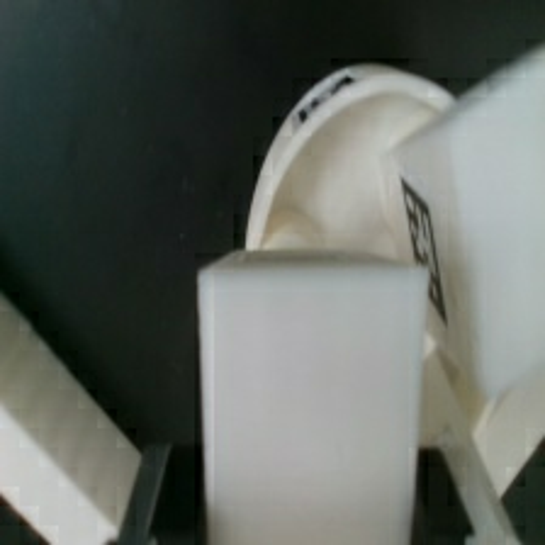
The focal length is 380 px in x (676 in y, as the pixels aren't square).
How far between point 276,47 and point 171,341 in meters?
0.09

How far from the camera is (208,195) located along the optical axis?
0.524 feet

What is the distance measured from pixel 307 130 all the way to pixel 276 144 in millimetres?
28

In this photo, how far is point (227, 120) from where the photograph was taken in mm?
154

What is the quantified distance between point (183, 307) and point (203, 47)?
63mm

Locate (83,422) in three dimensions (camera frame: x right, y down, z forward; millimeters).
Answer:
(-86, 39, 172)

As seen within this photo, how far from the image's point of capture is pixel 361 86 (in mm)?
125

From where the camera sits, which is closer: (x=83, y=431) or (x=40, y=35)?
(x=40, y=35)

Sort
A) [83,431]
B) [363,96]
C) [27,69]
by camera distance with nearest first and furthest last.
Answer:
1. [363,96]
2. [27,69]
3. [83,431]

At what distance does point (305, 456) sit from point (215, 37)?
4.26 inches

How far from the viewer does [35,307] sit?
0.547ft

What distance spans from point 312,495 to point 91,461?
0.13 m

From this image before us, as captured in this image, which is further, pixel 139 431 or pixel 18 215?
pixel 139 431

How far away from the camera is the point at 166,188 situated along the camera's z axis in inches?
6.24

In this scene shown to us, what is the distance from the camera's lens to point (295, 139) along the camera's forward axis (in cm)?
12.5

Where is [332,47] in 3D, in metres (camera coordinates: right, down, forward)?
(0.022, -0.048, 0.150)

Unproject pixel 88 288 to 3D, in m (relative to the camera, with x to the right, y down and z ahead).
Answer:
(-0.081, 0.005, 0.166)

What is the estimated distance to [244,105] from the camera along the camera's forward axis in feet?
0.50

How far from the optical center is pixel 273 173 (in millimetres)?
128

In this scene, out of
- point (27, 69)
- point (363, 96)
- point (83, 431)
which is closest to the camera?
point (363, 96)

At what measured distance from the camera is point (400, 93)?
4.99 inches

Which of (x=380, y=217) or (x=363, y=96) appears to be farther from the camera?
(x=380, y=217)
